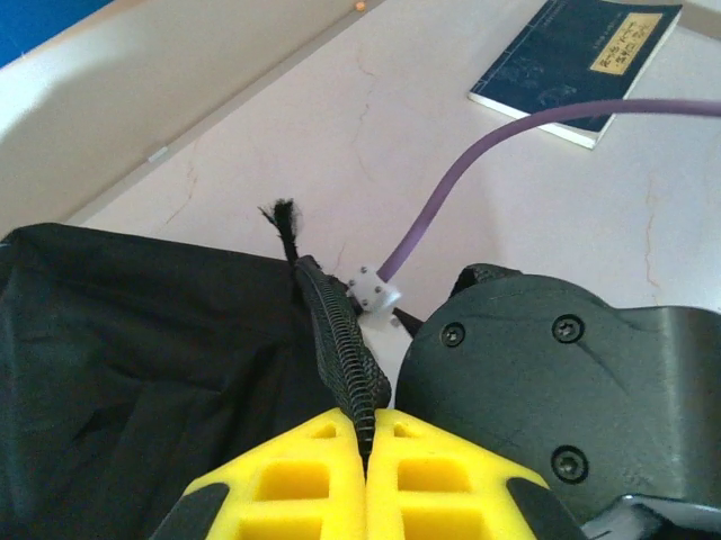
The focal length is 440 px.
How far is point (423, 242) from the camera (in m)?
0.38
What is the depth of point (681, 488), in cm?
7.0
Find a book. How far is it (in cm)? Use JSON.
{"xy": [584, 51], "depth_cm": 44.2}
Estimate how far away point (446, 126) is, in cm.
43.2
